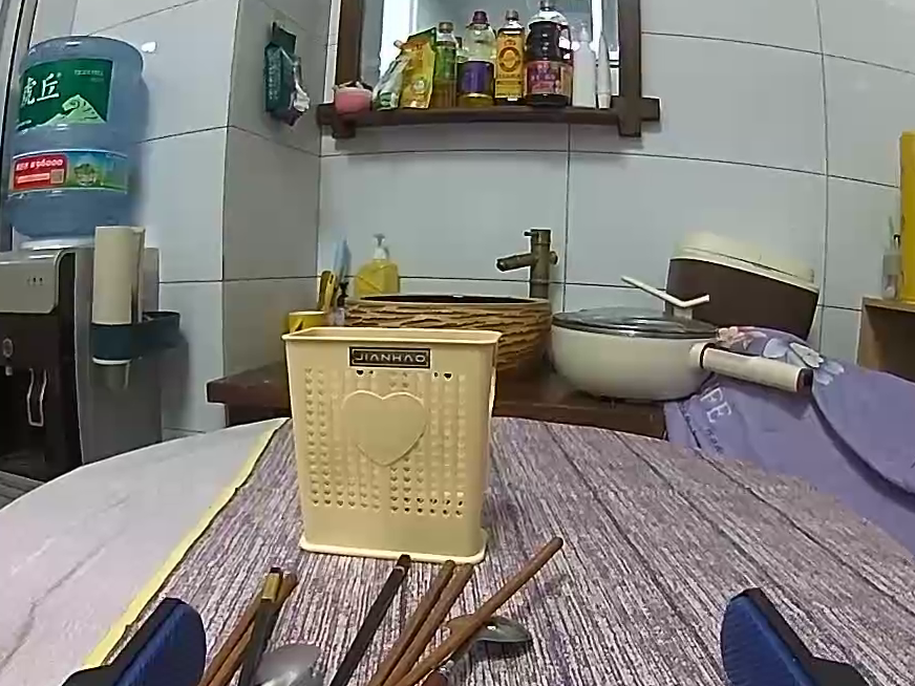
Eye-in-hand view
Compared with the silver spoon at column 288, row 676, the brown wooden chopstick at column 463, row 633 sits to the right in the photo.
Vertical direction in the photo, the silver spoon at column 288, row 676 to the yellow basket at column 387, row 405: up.
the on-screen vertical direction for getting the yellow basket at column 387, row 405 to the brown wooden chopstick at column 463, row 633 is down
